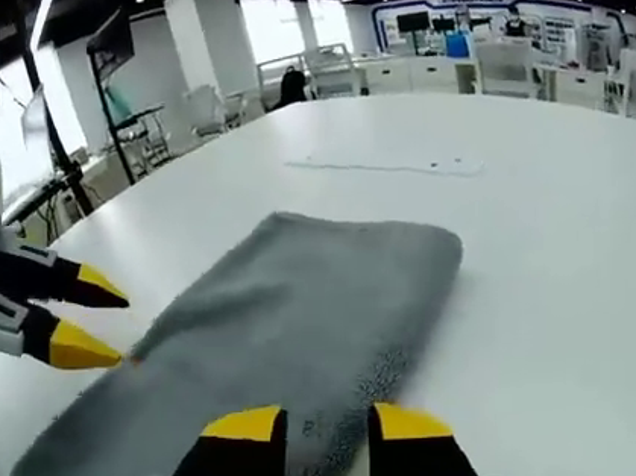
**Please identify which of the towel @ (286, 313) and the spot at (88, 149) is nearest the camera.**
towel @ (286, 313)

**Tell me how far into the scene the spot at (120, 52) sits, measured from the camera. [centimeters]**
137.4

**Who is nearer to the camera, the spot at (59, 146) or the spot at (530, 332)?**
spot at (530, 332)

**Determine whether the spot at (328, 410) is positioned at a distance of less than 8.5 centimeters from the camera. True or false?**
False

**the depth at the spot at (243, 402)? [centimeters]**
14.9

